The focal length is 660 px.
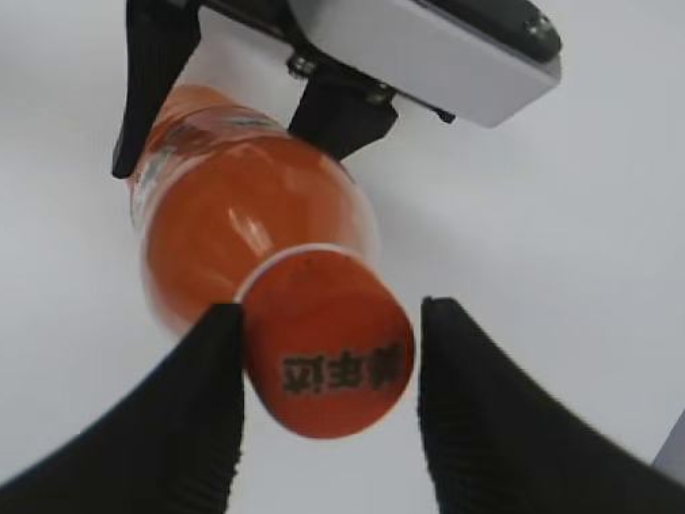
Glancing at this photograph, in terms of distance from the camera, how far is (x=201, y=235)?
144 millimetres

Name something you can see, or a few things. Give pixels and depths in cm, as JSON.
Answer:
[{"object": "orange cap", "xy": [326, 361], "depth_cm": 11.0}]

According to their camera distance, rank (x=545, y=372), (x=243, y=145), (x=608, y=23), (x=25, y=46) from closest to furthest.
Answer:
1. (x=243, y=145)
2. (x=25, y=46)
3. (x=608, y=23)
4. (x=545, y=372)

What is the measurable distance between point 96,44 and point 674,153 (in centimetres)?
34.7

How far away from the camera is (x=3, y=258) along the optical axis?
31.4cm

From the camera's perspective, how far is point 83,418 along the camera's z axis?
346 millimetres

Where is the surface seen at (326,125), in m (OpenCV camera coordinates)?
(-0.006, -0.050, 0.251)

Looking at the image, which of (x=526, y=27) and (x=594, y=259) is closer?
(x=526, y=27)

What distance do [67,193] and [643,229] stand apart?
1.127ft

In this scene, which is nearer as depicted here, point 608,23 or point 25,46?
point 25,46

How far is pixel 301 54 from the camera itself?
8.42 inches

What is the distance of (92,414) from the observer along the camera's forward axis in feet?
1.14

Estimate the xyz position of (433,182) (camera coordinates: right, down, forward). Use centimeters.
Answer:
(5.2, -4.2, 37.5)

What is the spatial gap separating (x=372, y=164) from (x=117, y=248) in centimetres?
13.9

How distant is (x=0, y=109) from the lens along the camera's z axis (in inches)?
11.69

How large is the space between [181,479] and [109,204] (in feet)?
0.87

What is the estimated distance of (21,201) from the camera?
0.31 meters

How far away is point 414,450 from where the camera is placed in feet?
1.37
